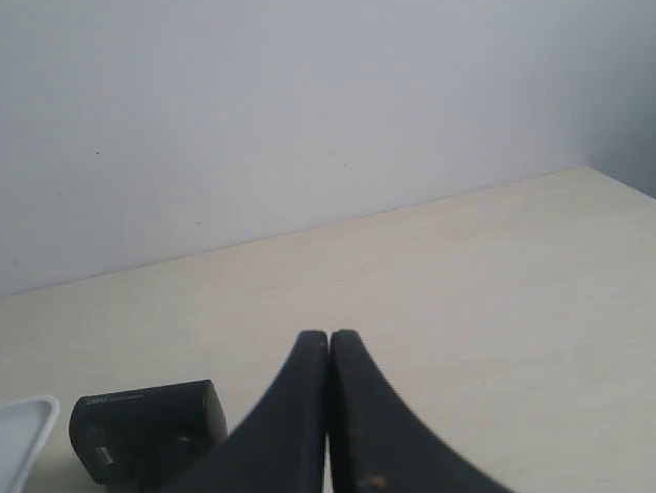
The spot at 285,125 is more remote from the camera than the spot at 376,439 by 531mm.
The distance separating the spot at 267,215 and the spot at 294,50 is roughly 208mm.
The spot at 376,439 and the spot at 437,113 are 595mm apart.
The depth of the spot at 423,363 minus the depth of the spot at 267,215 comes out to -245mm.
